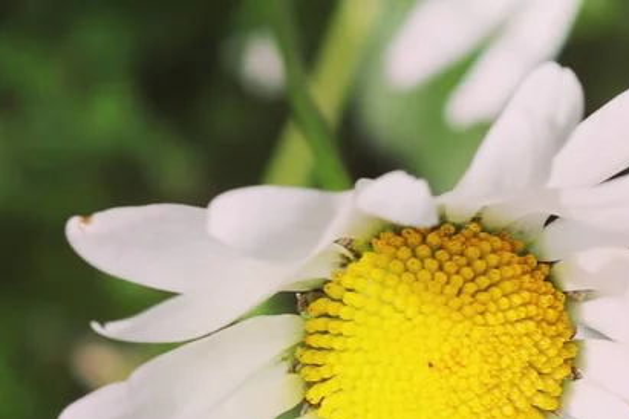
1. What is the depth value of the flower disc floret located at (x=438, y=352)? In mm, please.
about 101 millimetres
